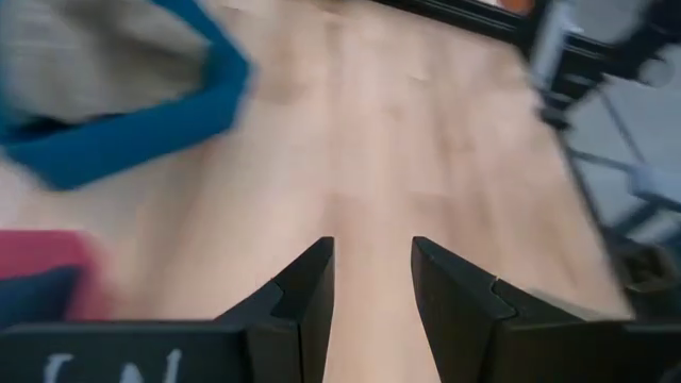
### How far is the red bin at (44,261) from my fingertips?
214 mm

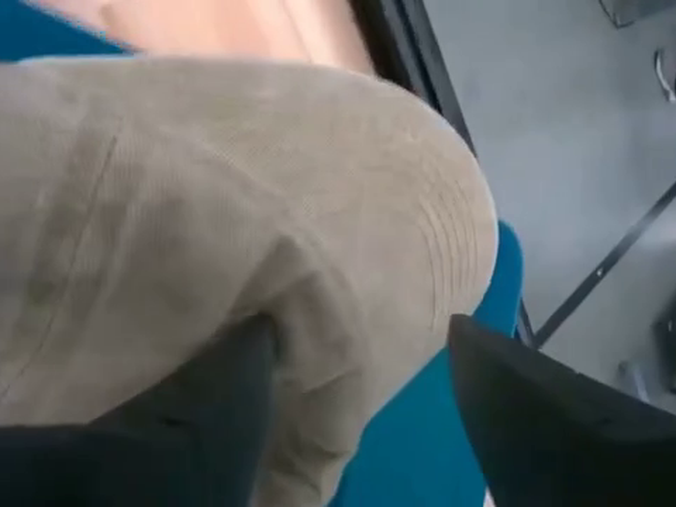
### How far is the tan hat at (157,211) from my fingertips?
55 mm

